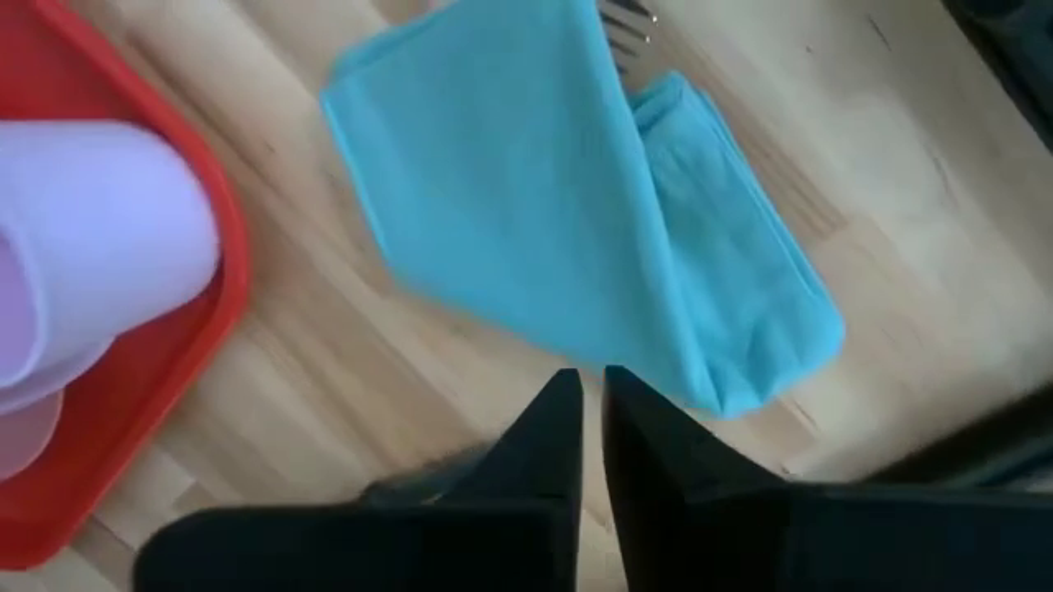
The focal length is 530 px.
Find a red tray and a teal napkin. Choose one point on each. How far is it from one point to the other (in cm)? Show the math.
Red tray: at (68, 81), depth ≈ 23.4 cm
Teal napkin: at (514, 150), depth ≈ 20.0 cm
Offset across the image ≈ 20.3 cm
Depth offset = 23.4 − 20.0 = 3.4 cm
Total distance = √(offset across the image² + depth offset²) = √(20.3² + 3.4²) = 20.6 cm
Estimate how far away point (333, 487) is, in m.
0.298
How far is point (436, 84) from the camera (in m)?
0.200
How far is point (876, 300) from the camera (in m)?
0.210
